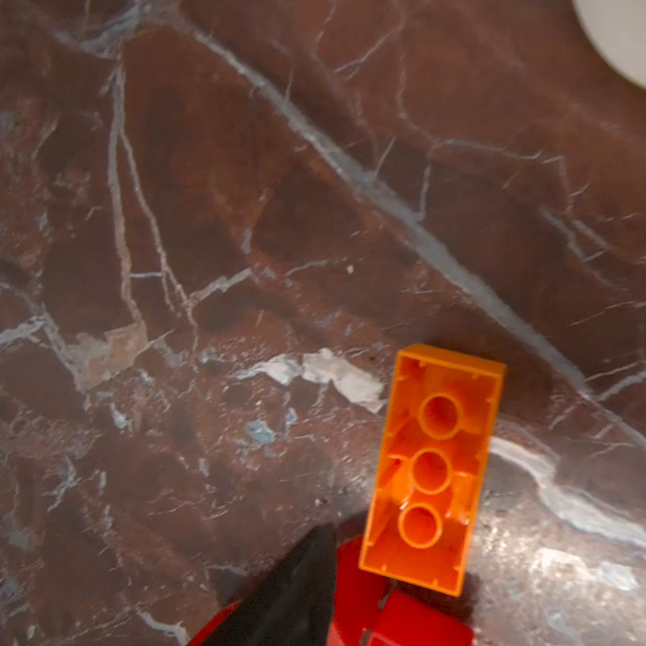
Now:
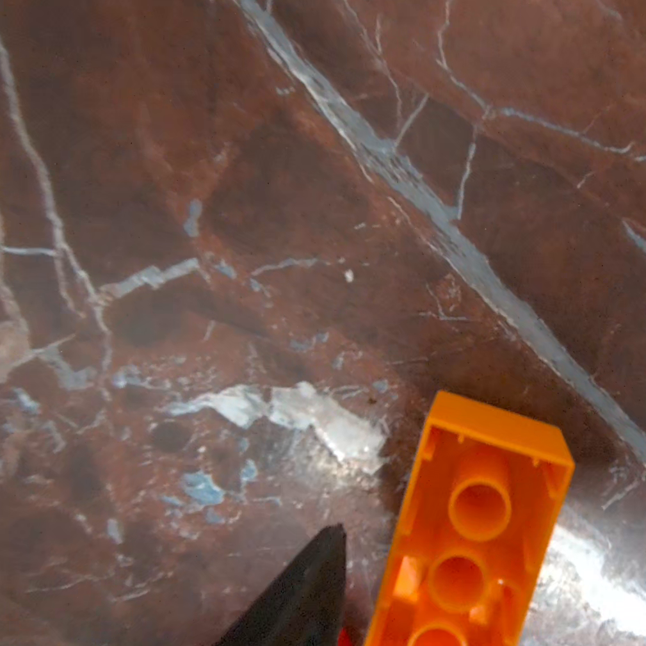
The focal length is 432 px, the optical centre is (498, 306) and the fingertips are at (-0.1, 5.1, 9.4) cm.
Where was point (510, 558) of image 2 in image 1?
[465, 451]
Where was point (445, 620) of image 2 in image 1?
[424, 501]
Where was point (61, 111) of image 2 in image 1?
[163, 181]
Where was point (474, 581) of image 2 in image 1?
[442, 471]
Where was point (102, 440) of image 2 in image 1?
[193, 401]
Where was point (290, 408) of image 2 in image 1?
[316, 368]
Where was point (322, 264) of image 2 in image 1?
[331, 262]
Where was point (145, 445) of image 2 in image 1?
[221, 402]
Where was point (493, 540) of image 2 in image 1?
[452, 438]
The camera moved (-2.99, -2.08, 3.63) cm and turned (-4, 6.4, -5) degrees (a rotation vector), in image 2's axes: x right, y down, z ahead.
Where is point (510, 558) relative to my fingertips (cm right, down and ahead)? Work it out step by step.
Match in image 1: (465, 451)
Lens distortion: small
With the camera's turn undone = (465, 451) rotated by (4, -6.4, 5) degrees = (406, 415)
Parallax in y = 415 - 558 = -143 px
Pixels from centre = 415 - 306 = 109 px
Depth = (focal length * move down - pixels from centre * move ahead) / parallax = (432 * (-2.08) - 109 * 3.63) / (-143) = (-898.56 - 395.67) / (-143) = -1294.23 / (-143) = 9.1 cm
Right of the camera ≈ 0.2 cm
Down from the camera ≈ 5.0 cm
From the fingertips = (right, down, depth) - fingertips = (0.2, 5.0, 9.1) - (-0.1, 5.1, 9.4) = (0.3, -0.1, -0.3) cm
Between the fingers? yes
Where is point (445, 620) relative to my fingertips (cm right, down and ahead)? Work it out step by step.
Match in image 1: (424, 501)
Lens distortion: small
With the camera's turn undone = (424, 501) rotated by (4, -6.4, 5) degrees = (360, 461)
Parallax in y = 461 - 620 = -159 px
Pixels from centre = 461 - 306 = 155 px
Depth = (focal length * move down - pixels from centre * move ahead) / parallax = (432 * (-2.08) - 155 * 3.63) / (-159) = (-898.56 - 562.65) / (-159) = -1461.21 / (-159) = 9.2 cm
Right of the camera ≈ -1.1 cm
Down from the camera ≈ 6.2 cm
From the fingertips = (right, down, depth) - fingertips = (-1.1, 6.2, 9.2) - (-0.1, 5.1, 9.4) = (-1.0, 1.1, -0.2) cm
Between the fingers? yes
